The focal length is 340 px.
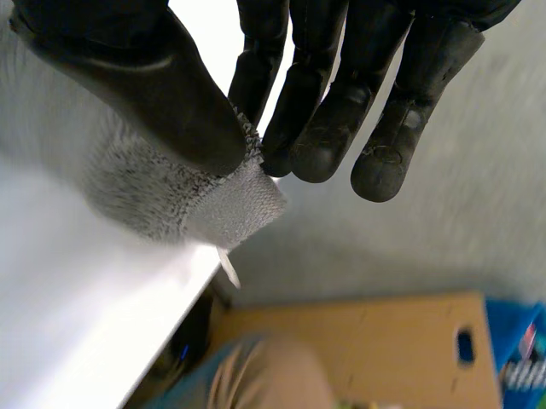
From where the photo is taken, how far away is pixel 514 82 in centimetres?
67.0

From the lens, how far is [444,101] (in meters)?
0.747

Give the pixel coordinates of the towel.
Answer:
(231, 205)

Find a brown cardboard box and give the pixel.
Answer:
(375, 342)
